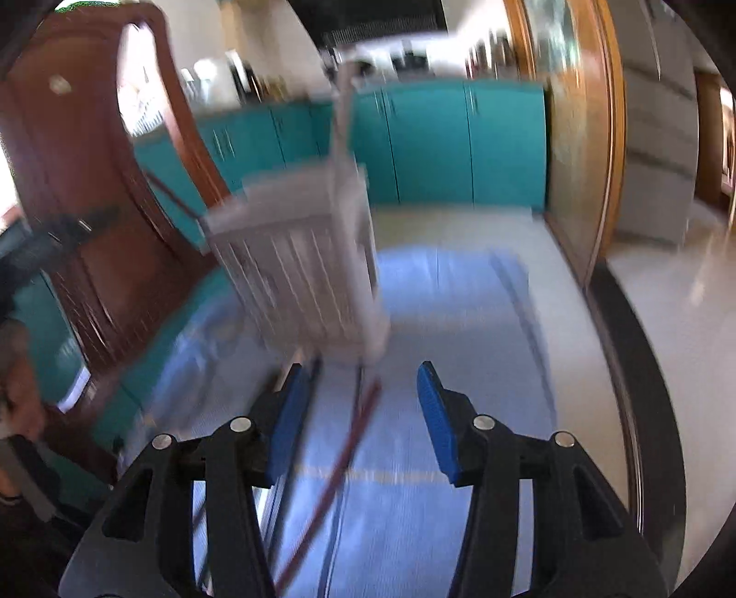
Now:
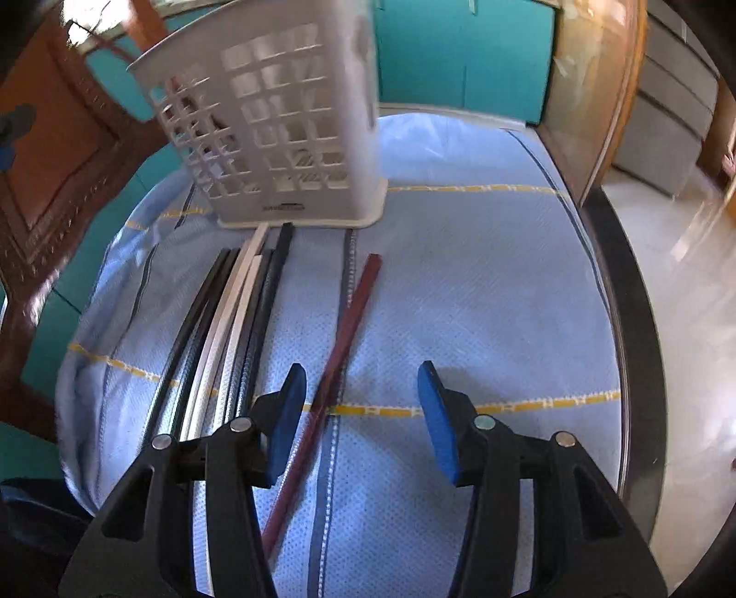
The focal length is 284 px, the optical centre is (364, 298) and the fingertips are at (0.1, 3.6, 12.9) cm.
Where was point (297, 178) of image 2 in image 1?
[322, 318]
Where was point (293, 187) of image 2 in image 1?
[319, 324]
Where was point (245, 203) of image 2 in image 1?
[285, 331]
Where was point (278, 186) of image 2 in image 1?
[308, 322]
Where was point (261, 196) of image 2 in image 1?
[296, 327]
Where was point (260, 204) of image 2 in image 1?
[296, 333]
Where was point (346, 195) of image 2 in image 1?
[357, 335]
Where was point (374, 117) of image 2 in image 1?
[375, 275]
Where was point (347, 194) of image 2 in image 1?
[358, 334]
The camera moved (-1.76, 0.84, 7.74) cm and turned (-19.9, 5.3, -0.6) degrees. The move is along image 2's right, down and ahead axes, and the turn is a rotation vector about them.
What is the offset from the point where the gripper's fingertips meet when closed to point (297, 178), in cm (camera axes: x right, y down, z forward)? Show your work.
Same point in image 1: (322, 318)
Lens distortion: too large to triangulate
Depth ≈ 15.7 cm
Right of the camera ≈ -4.0 cm
Down from the camera ≈ -7.2 cm
Offset = (right, down, depth) − fingertips = (-4.0, -7.2, 15.7) − (0.1, 3.6, 12.9) = (-4.1, -10.8, 2.8) cm
If I closed now, would that point be between the fingertips? no
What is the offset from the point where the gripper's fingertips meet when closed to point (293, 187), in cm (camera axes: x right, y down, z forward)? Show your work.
Same point in image 1: (319, 324)
Lens distortion: too large to triangulate
Depth ≈ 16.4 cm
Right of the camera ≈ -4.5 cm
Down from the camera ≈ -7.0 cm
Offset = (right, down, depth) − fingertips = (-4.5, -7.0, 16.4) − (0.1, 3.6, 12.9) = (-4.6, -10.6, 3.5) cm
If I closed now, would that point be between the fingertips? no
